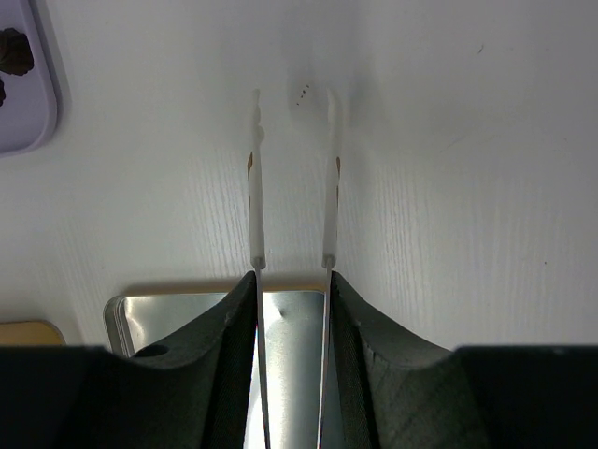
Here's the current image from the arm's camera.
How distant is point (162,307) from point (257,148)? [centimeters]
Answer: about 14.2 cm
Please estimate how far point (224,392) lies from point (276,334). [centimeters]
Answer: about 20.3 cm
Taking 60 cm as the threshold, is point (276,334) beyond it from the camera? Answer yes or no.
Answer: no
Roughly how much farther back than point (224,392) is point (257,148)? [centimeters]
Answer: about 16.6 cm
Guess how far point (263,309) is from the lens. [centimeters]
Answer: about 26.8 cm
